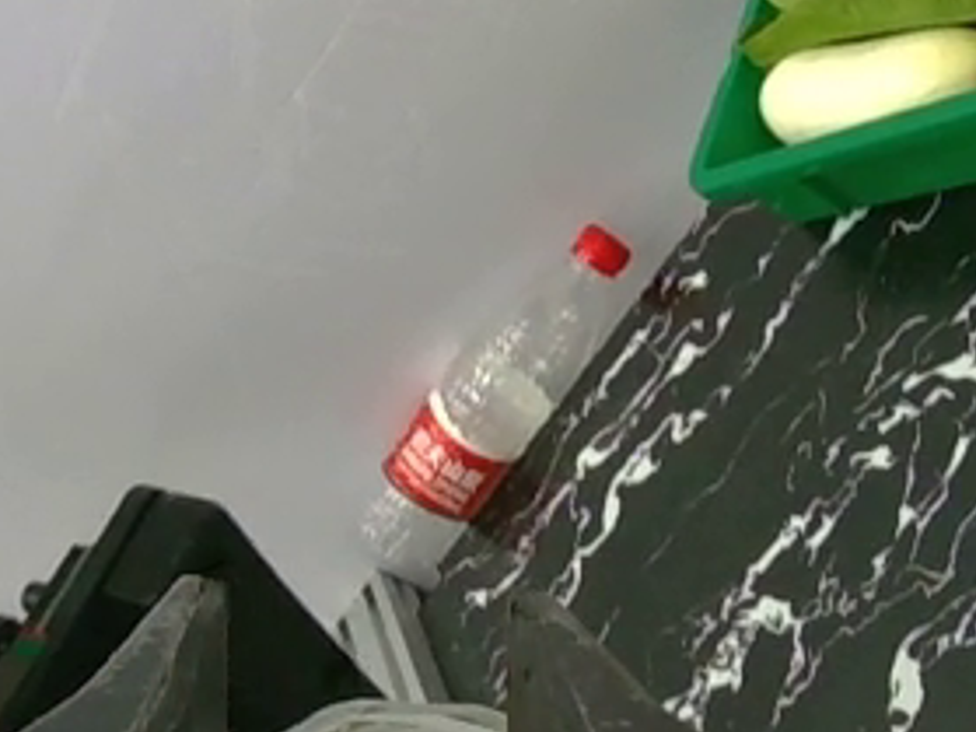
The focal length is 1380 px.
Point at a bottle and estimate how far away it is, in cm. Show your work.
Location: (508, 376)
Edge pixels: (378, 566), (609, 236)
Apparent size = sqrt((609 - 378)**2 + (566 - 236)**2) = 403 px
Real size ~ 24.1 cm
Distance from the camera = focal length * real size / apparent size = 1380 * 24.1 / 403 = 82.5 cm
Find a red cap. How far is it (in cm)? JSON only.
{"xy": [603, 253], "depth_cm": 76.3}
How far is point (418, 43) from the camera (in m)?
0.73
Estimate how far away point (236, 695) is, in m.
0.23
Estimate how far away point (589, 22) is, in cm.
73.6
